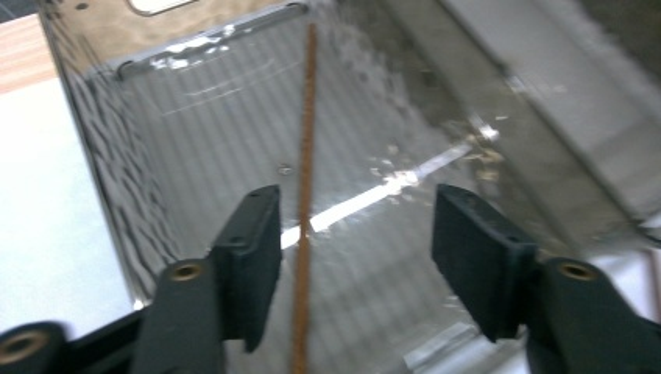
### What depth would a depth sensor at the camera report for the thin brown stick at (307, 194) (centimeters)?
Around 20.9 centimeters.

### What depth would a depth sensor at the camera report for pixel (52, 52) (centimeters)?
Around 15.2 centimeters.

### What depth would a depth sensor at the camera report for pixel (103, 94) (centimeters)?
Around 19.2 centimeters.

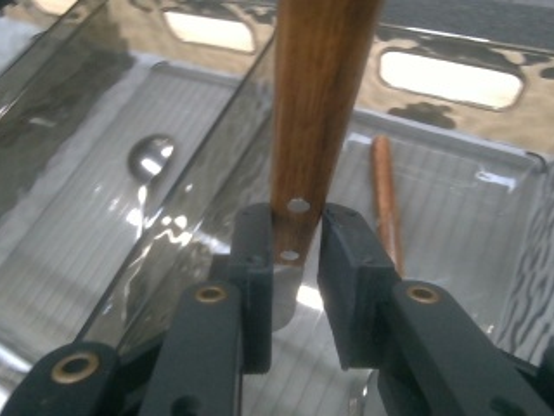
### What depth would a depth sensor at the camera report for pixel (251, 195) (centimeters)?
Around 22.0 centimeters.

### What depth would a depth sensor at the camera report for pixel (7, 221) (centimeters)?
Around 27.1 centimeters.

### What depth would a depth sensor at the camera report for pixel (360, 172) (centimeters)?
Around 27.3 centimeters.

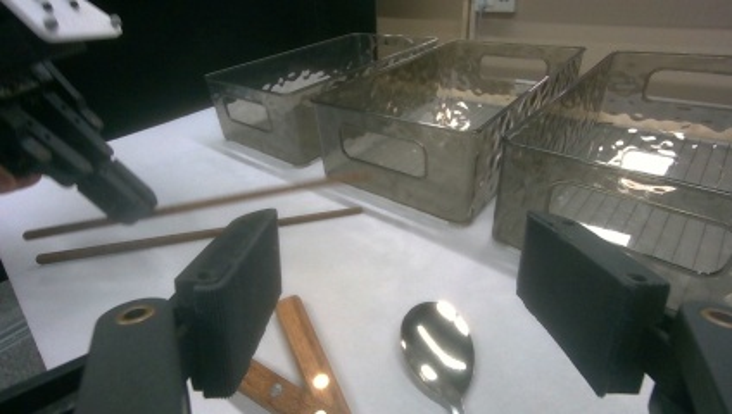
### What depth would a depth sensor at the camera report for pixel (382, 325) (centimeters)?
Around 21.5 centimeters.

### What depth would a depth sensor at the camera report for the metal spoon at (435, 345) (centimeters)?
Around 19.0 centimeters.

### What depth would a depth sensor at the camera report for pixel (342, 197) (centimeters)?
Around 33.3 centimeters.

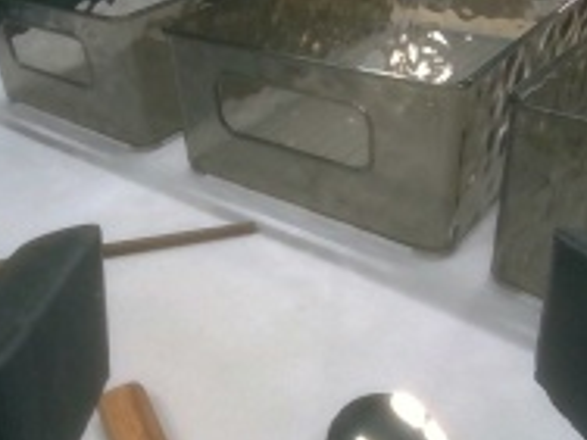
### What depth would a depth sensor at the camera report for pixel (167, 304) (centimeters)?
Around 27.1 centimeters.

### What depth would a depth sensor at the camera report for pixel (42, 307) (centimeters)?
Around 7.2 centimeters.

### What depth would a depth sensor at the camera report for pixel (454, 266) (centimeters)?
Around 28.0 centimeters.

